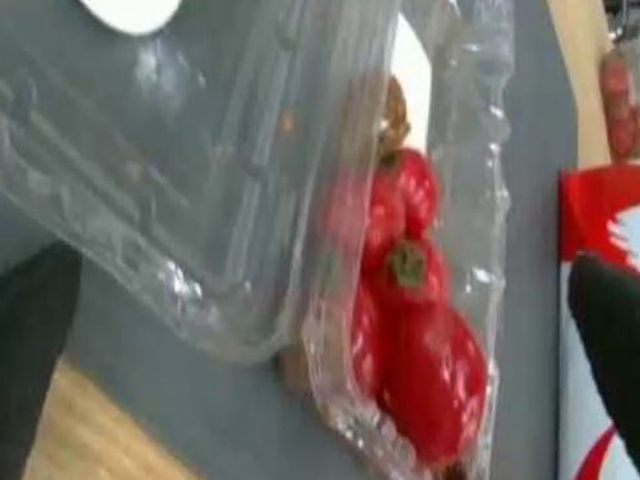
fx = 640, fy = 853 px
- In this image, is the clamshell box at (165, 103) over 7.9 centimeters away from the camera?
- yes
- In this image, is point (206, 33) over 40 centimeters away from the camera?
- no
- In this image, is point (75, 268) over 28 centimeters away from the camera?
- no
